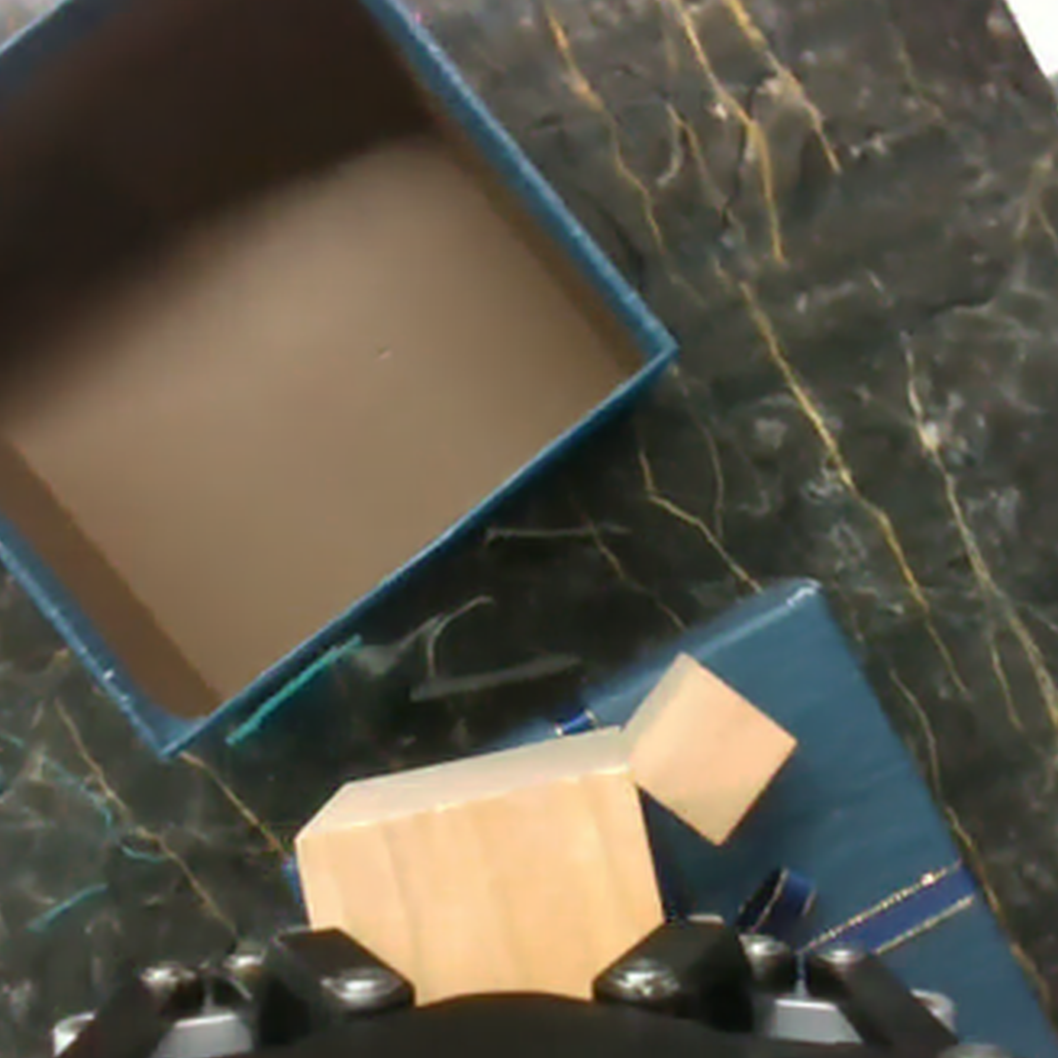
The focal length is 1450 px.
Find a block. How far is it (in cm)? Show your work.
Location: (708, 749)
Endpoints: (644, 706), (759, 794)
Apparent size = √((759 − 644)² + (794 − 706)²) = 145 px
True size ≈ 3.2 cm
Distance from the camera = focal length × true size / apparent size = 1450 × 3.2 / 145 = 32.0 cm
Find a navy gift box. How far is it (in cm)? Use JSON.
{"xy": [220, 308], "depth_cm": 38.5}
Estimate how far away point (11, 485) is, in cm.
36.0
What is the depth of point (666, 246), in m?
0.389
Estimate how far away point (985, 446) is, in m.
0.389
